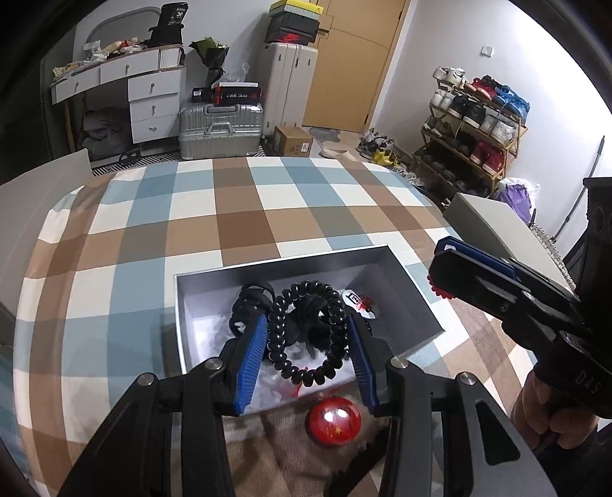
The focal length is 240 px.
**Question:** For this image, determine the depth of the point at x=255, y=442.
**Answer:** 13.1 centimetres

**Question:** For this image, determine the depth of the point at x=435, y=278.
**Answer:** 9.2 centimetres

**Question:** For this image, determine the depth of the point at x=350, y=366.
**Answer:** 18.8 centimetres

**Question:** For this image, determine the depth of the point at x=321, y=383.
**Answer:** 10.7 centimetres

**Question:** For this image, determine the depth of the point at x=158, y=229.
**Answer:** 24.4 centimetres

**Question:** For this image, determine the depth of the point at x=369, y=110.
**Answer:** 196.0 centimetres

